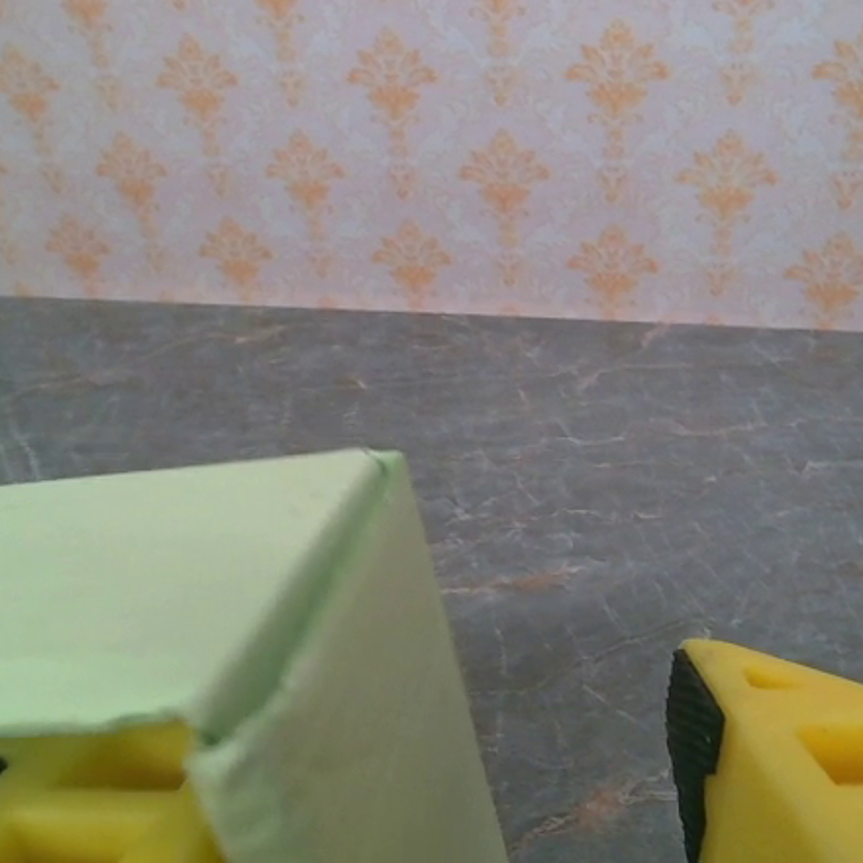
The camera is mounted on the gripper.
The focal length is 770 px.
Quick sanity check: is the paper box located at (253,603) closer than 27 mm to the end effector tips? no
